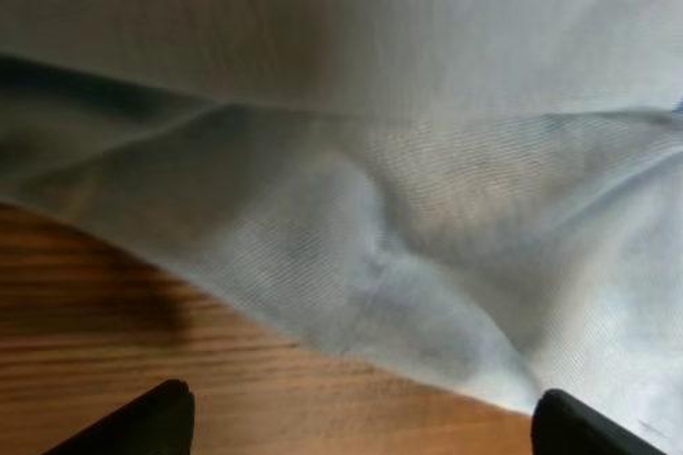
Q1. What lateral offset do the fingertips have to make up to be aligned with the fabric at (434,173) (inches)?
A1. 0.6 inches to the right

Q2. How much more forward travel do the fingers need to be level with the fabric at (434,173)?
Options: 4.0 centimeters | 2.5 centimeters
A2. 2.5 centimeters

